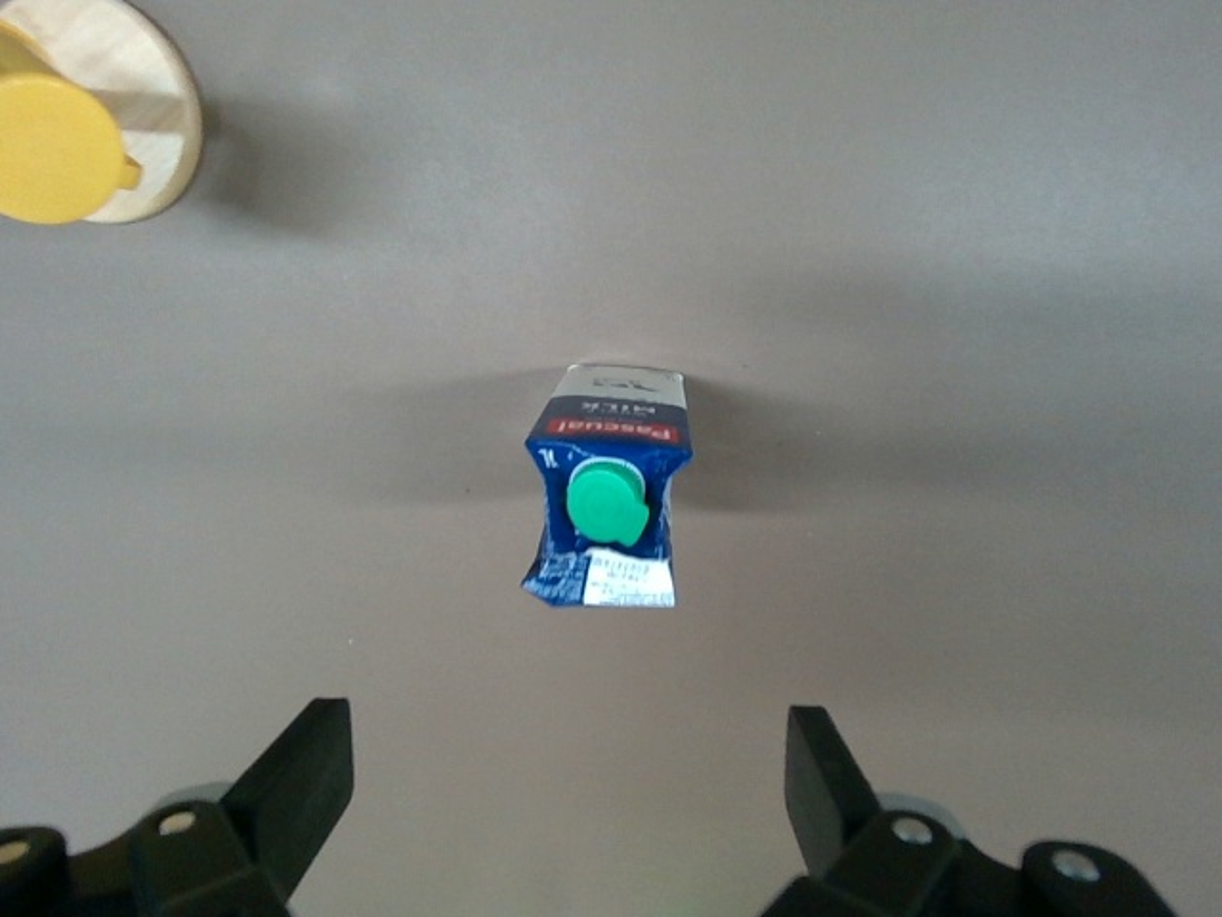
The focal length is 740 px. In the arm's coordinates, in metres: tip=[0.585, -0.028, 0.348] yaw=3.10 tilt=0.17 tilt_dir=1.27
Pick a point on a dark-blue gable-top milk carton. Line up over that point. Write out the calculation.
Dark-blue gable-top milk carton: at (608, 444)
Spot straight below the gripper: (606, 530)
Offset right in the picture ≈ 0.001 m
Offset up in the picture ≈ 0.033 m
Picture right, in the arm's axes = (cos(yaw), sin(yaw)) = (cos(3.10), sin(3.10)) = (-0.999, 0.042)
Picture up, in the arm's axes = (-sin(yaw), cos(yaw)) = (-0.042, -0.999)
Move = offset right × picture right + offset up × picture up = 0.001 × (-0.999, 0.042) + 0.033 × (-0.042, -0.999) = (-0.002, -0.033) m
Goal = tip + move = (0.585, -0.028) + (-0.002, -0.033) = (0.583, -0.061) m
Distance to move = √((-0.002)² + (-0.033)²) = 0.033 m
Already lined up (within 0.02 m)? 0.033 ≥ 0.02, so no
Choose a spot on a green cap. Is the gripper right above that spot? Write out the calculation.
Green cap: at (608, 511)
Spot straight below the gripper: (606, 530)
Offset right in the picture ≈ 0.001 m
Offset up in the picture ≈ 0.009 m
Picture right, in the arm's axes = (cos(yaw), sin(yaw)) = (cos(3.10), sin(3.10)) = (-0.999, 0.042)
Picture up, in the arm's axes = (-sin(yaw), cos(yaw)) = (-0.042, -0.999)
Move = offset right × picture right + offset up × picture up = 0.001 × (-0.999, 0.042) + 0.009 × (-0.042, -0.999) = (-0.001, -0.009) m
Goal = tip + move = (0.585, -0.028) + (-0.001, -0.009) = (0.584, -0.037) m
Distance to move = √((-0.001)² + (-0.009)²) = 0.009 m
Lined up (within 0.02 m)? 0.009 < 0.02, so yes
